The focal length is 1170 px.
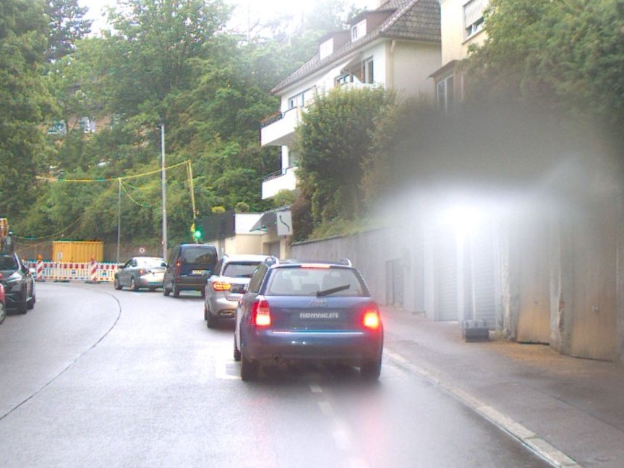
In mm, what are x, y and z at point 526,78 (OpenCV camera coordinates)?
(2918, -2008, 15772)

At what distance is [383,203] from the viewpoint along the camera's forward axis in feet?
119

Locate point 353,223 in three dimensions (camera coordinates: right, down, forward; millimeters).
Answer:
(1392, -341, 38461)

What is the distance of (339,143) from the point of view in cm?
4025

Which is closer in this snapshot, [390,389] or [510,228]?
[390,389]

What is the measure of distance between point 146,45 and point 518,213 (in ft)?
210

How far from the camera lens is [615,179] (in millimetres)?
14957

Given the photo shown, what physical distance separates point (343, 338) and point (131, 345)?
6710 mm

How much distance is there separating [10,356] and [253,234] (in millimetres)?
38270

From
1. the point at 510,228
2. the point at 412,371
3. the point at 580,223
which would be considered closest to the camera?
the point at 412,371

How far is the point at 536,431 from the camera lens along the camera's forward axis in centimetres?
995

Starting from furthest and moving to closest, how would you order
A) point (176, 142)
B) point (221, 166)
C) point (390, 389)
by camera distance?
1. point (176, 142)
2. point (221, 166)
3. point (390, 389)

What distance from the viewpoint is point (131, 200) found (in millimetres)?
71011

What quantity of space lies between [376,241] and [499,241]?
40.7 ft

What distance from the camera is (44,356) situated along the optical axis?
17.7 meters

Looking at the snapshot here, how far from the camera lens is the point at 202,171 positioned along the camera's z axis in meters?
69.6

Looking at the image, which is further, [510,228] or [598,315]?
[510,228]

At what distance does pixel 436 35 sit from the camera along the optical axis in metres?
52.9

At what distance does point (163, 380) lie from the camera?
14.1 meters

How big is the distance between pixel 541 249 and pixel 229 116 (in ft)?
176

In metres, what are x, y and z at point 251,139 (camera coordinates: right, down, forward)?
(-3.66, -5.42, 71.02)

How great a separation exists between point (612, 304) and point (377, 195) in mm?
21187

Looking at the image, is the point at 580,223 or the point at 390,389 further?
the point at 580,223
